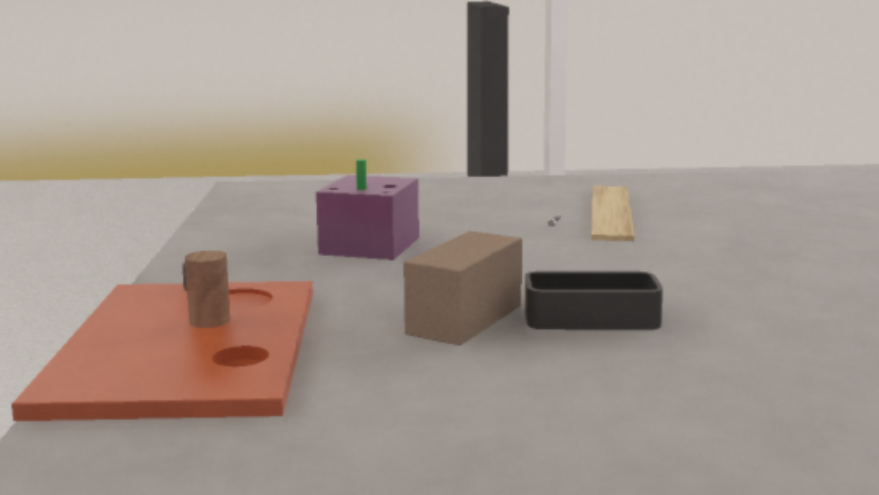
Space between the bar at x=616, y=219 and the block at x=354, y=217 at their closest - 14.1 cm
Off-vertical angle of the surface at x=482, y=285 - 0 degrees
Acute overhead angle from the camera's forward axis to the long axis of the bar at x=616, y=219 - 9 degrees
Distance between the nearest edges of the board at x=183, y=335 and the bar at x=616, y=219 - 25.2 cm
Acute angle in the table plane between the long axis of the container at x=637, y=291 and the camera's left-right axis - 1 degree
